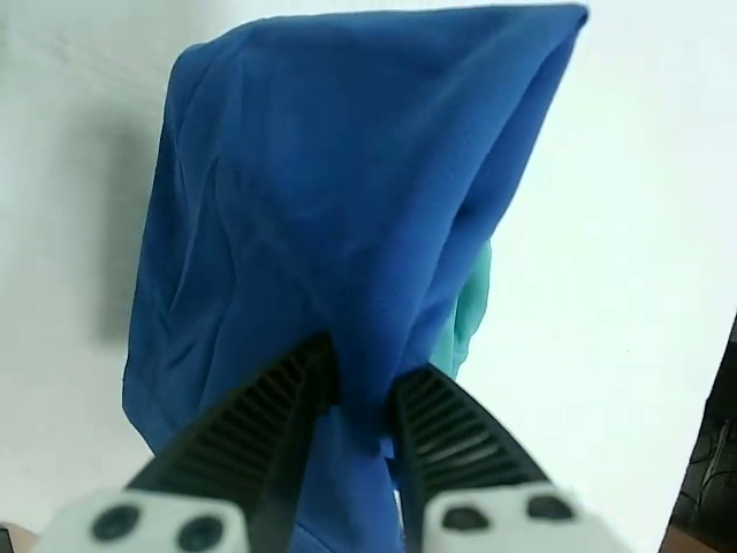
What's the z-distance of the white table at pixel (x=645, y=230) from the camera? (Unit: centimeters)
36.9 centimeters.
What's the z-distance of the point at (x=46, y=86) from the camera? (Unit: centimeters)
22.0 centimeters.
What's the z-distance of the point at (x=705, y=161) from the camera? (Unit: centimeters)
39.0 centimeters.
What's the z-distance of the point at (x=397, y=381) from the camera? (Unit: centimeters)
11.5 centimeters.
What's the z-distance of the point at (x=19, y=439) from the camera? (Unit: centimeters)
22.7 centimeters.
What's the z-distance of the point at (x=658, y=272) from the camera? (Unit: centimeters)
37.7 centimeters.
